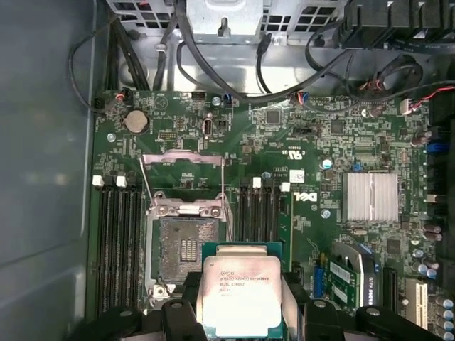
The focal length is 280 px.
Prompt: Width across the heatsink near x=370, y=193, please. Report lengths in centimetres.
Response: Roughly 4.7 cm

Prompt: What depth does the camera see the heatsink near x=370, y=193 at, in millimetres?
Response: Roughly 241 mm

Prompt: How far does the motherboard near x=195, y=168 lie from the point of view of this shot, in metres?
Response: Roughly 0.253 m

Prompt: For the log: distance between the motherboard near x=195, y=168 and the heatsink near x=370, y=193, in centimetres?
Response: Roughly 15.4 cm

